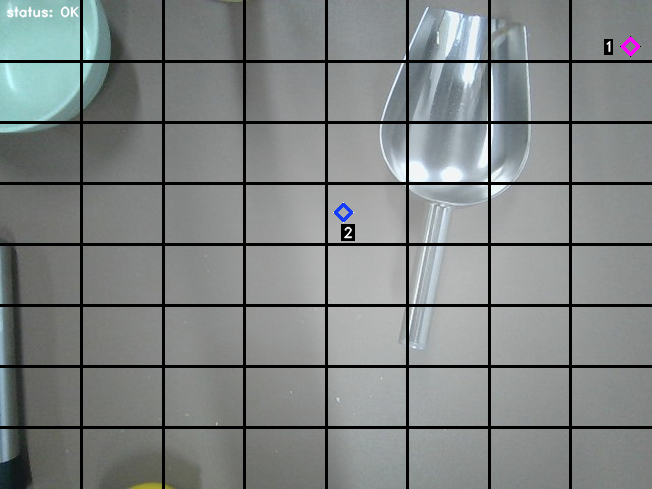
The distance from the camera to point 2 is 13.9 inches.
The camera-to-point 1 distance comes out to 13.1 inches.
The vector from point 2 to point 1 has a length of 9.2 inches.
